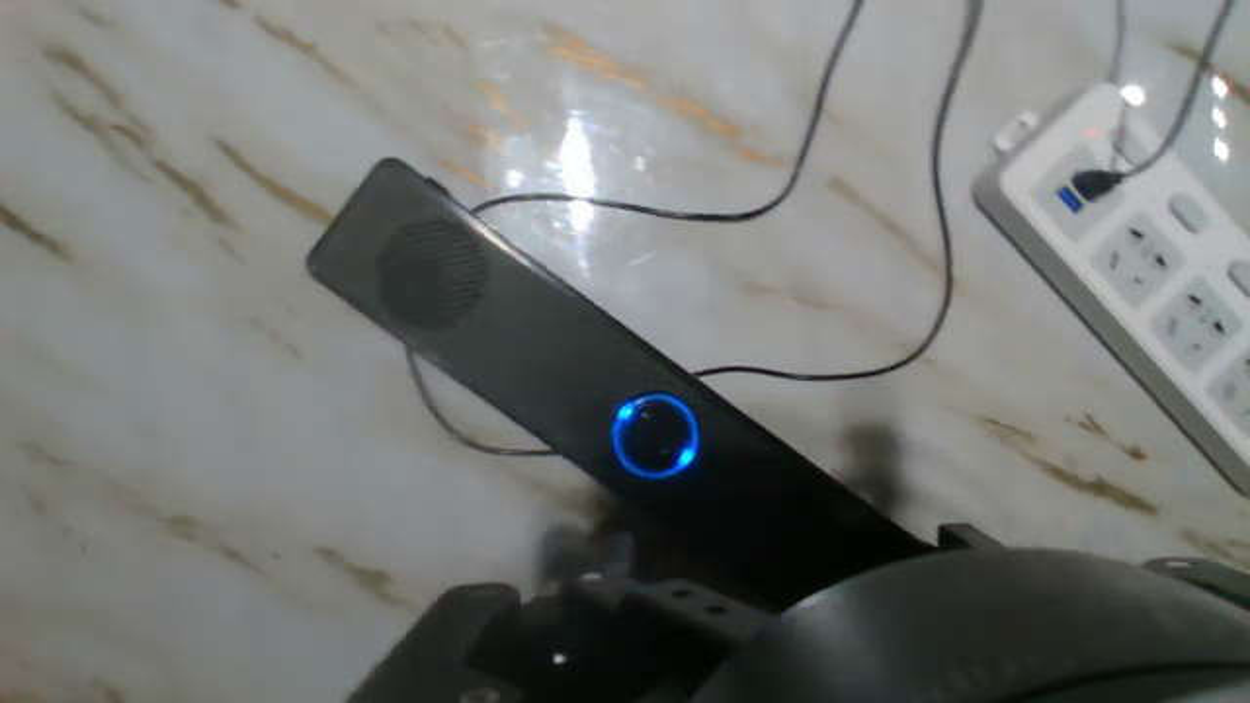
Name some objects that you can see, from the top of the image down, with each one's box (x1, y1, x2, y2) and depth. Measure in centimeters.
- thin black cable: [1072, 0, 1236, 201], 39.7 cm
- white power strip: [973, 84, 1250, 496], 40.1 cm
- black soundbar speaker: [309, 160, 930, 607], 35.9 cm
- black USB plug: [1072, 170, 1125, 203], 39.7 cm

